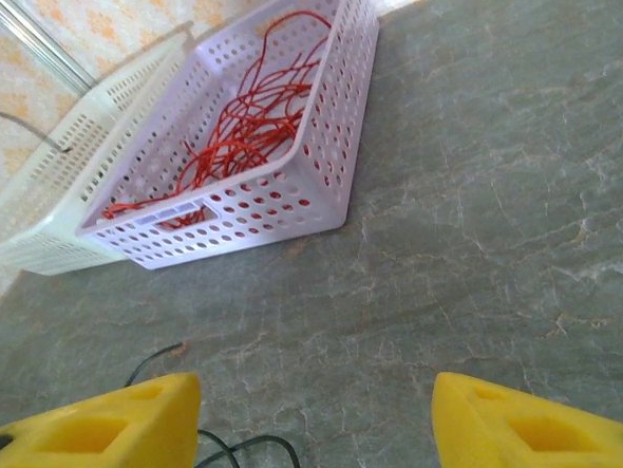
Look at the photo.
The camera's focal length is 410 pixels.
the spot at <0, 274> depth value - 0.690 metres
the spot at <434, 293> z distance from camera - 0.240 metres
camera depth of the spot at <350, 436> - 0.216 metres
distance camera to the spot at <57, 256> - 0.464 metres
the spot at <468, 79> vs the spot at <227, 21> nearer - The spot at <468, 79>
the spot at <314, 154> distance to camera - 0.280 metres
